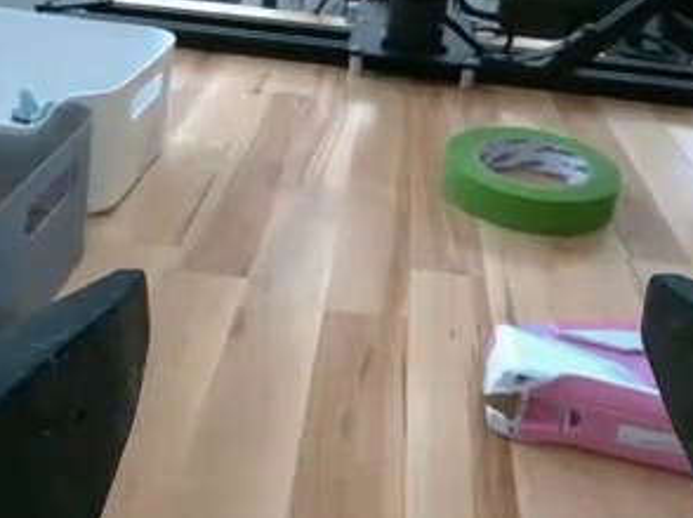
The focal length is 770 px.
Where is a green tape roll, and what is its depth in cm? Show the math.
Position in the image: (538, 208)
Edge pixels: (446, 162), (616, 200)
Span in the image = √((616 − 446)² + (200 − 162)²) = 174 px
Real span ≈ 11.5 cm
Distance from the camera = focal length × real span ÷ span in the image = 770 × 11.5 ÷ 174 = 50.9 cm
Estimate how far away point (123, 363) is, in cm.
9.3
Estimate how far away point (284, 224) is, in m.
0.48
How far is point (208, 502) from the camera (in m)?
0.29
